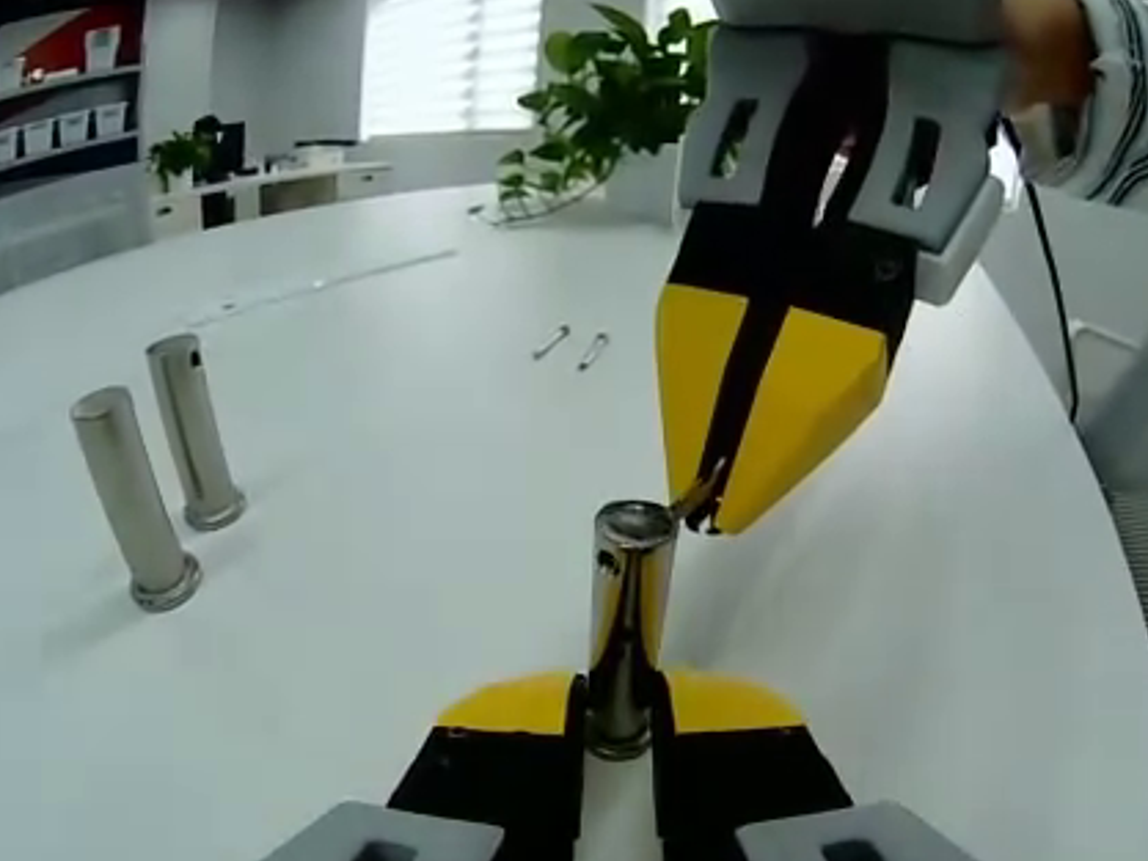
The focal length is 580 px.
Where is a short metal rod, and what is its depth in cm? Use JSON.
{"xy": [634, 532], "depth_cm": 9.1}
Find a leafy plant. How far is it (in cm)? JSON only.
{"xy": [620, 97], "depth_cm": 76.4}
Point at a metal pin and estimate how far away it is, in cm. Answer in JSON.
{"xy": [163, 573], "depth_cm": 13.1}
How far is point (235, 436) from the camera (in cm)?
22.2
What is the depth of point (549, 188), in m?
0.701
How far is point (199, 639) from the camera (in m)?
0.124
